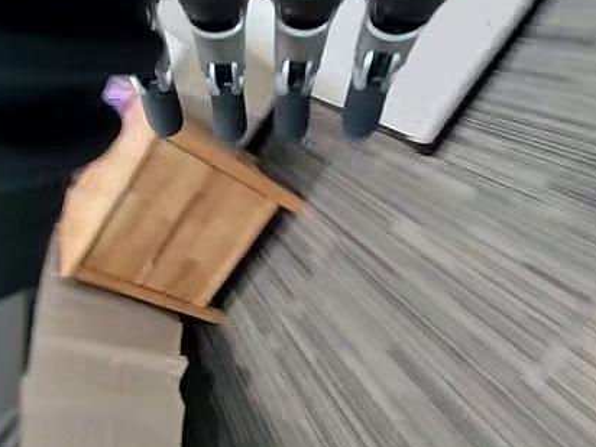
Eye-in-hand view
Input: Depth reading at point (413,209), in m? Roughly is fine.
Output: 0.81 metres
Input: Could you work out the distance between point (433,9) and point (227,305), in m? Roughly is fine.
Output: 0.97 metres
Input: Estimate the distance from the camera to point (546,298). Report lengths in m. Roughly is fine.
Output: 0.62 metres
Input: Who's farther from the camera here, point (433,9) or point (379,91)?
Output: Point (379,91)
Input: Need the farther of point (227,305) and point (410,122) from the camera.
Output: Point (227,305)
Input: How far would I have to move to get from point (413,209) to point (410,122) in a straight line, in m? Roughly is fine.
Output: 0.18 metres
Input: Estimate how far from the lens point (171,426) is. Report lengths in m. Roughly is fine.
Output: 0.68 metres
Input: So how far is point (171,426) from point (379,91), in m? Roughly is fine.
Output: 0.68 metres
